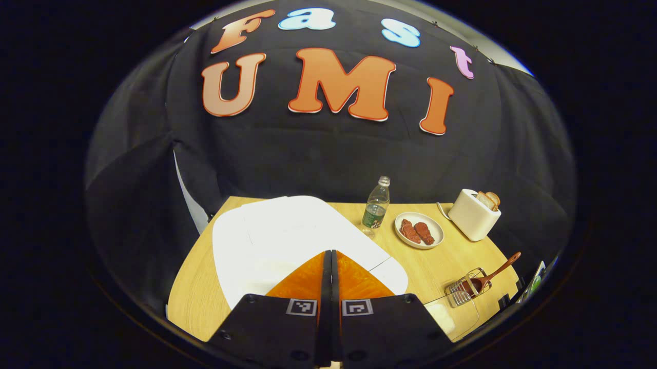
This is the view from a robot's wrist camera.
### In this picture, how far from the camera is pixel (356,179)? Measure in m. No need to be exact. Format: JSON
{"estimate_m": 0.65}

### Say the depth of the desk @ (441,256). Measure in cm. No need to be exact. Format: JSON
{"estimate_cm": 39}

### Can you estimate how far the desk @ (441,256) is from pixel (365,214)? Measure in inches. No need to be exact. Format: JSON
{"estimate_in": 12}

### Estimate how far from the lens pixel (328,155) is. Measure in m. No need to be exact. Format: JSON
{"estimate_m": 0.59}

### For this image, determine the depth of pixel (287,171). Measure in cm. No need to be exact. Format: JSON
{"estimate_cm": 63}

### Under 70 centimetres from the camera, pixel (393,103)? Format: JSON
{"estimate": true}

